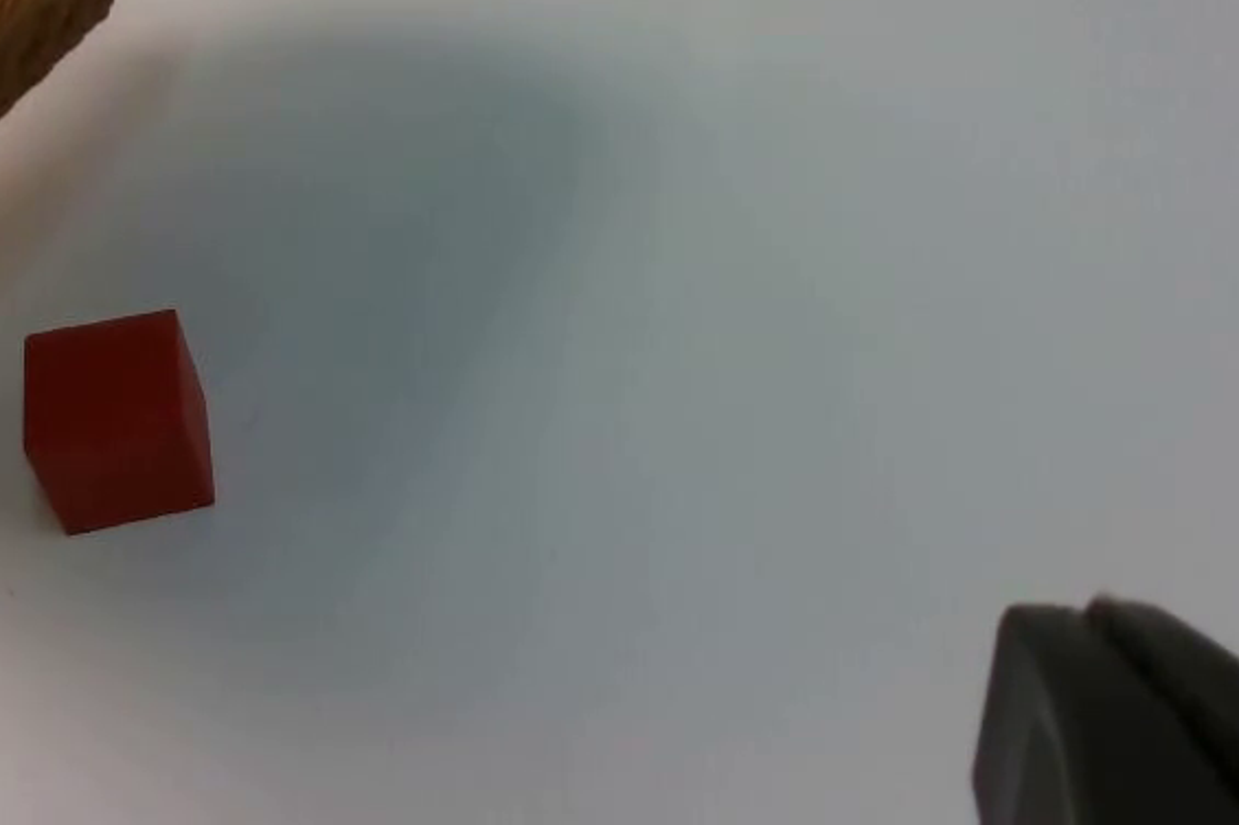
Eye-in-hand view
To pick up the cube, how wide is it across (mm)?
Answer: Best guess: 59 millimeters.
Depth reading at the cube (mm)?
Answer: Depth: 418 millimeters.
